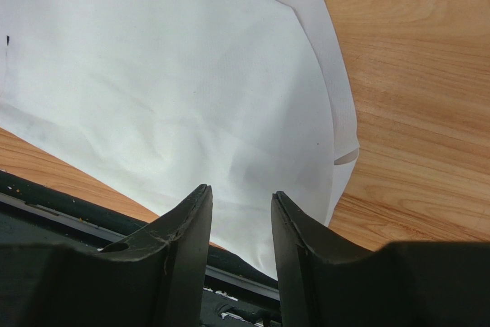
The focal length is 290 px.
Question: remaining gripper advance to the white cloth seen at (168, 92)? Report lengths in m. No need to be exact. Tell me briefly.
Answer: I'd say 0.05 m.

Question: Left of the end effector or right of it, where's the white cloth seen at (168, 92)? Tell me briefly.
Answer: Easy: left.

